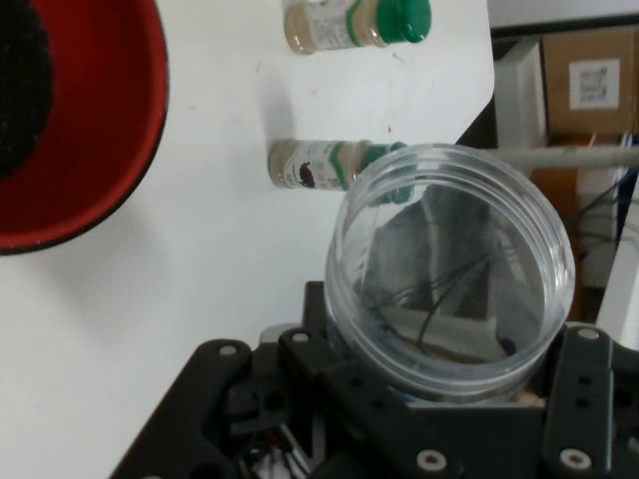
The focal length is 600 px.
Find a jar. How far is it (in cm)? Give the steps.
Position in the image: (333, 24)
Opposite edges: (284, 30), (430, 16)
Size in the image = sqrt((430 - 284)**2 + (30 - 16)**2) = 147 px
Physical size ~ 10.7 cm
Distance from the camera = focal length * physical size / size in the image = 600 * 10.7 / 147 = 43.7 cm
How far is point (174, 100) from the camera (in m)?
0.367
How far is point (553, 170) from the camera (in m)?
1.205
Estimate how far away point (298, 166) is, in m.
0.429
